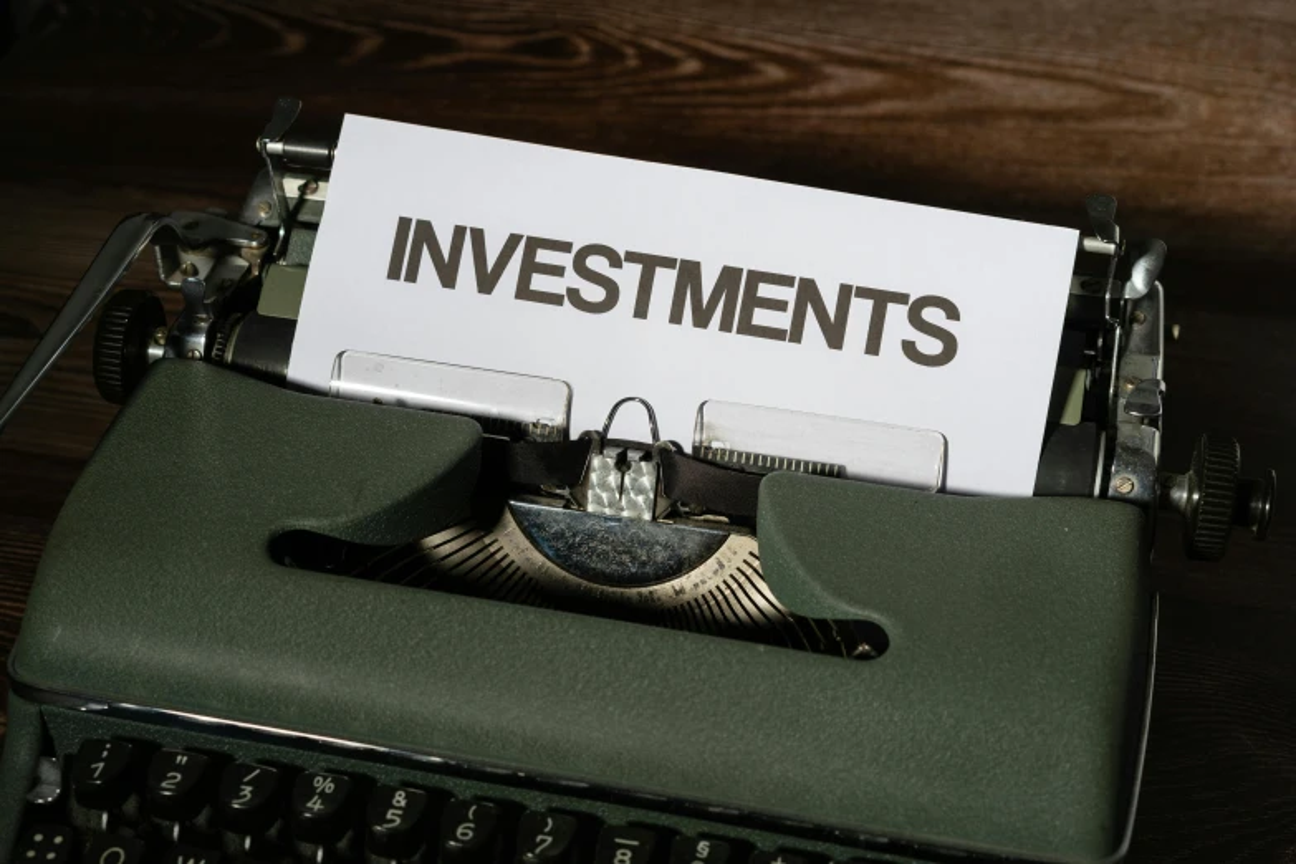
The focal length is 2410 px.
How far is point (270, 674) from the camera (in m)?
0.636
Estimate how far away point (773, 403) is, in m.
0.687
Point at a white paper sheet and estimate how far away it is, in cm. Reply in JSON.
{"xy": [694, 255], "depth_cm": 68.7}
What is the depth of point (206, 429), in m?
0.676
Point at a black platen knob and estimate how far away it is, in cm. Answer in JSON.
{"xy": [1212, 497], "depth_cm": 67.2}
